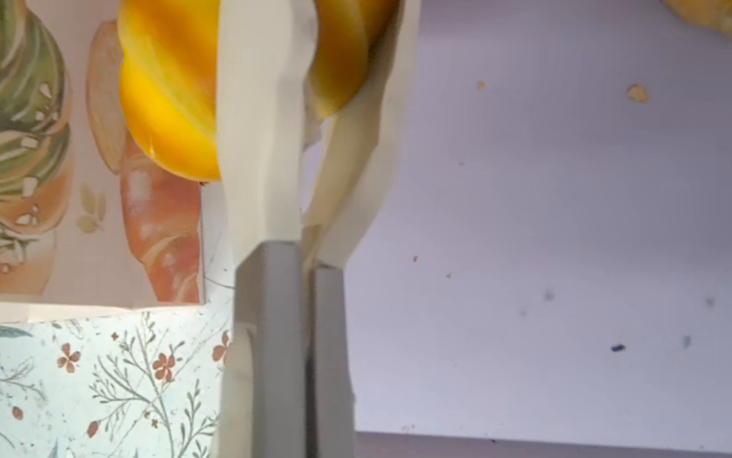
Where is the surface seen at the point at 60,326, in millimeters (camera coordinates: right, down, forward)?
(-160, 48, 287)

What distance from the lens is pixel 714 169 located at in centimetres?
22.3

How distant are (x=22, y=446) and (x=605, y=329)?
281mm

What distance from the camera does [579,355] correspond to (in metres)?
0.226

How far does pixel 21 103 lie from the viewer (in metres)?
0.165

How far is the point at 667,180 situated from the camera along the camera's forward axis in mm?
226

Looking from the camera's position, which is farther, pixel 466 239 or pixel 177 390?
pixel 177 390

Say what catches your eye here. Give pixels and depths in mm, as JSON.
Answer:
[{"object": "lilac tray", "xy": [729, 302], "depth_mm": 217}]

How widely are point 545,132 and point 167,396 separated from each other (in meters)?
0.198

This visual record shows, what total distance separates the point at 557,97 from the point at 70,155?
18.2 cm

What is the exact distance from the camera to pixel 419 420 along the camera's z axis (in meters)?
0.237

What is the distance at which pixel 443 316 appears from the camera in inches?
9.42

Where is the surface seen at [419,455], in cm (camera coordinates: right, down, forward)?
(1.9, 8.3, 23.4)

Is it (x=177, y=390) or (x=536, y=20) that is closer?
(x=536, y=20)

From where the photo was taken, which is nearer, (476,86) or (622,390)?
(622,390)

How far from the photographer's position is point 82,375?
28.1cm

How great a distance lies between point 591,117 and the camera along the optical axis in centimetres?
23.4
